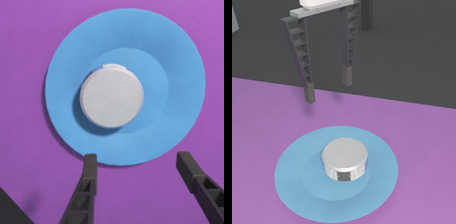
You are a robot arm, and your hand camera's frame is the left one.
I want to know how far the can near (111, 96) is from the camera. The depth is 297 mm.
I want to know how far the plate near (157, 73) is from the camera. The depth is 328 mm.
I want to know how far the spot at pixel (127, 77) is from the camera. The depth is 291 mm.
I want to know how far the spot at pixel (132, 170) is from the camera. The depth is 383 mm.
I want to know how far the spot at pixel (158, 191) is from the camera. The depth is 401 mm.
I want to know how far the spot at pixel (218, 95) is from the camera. The depth is 352 mm.
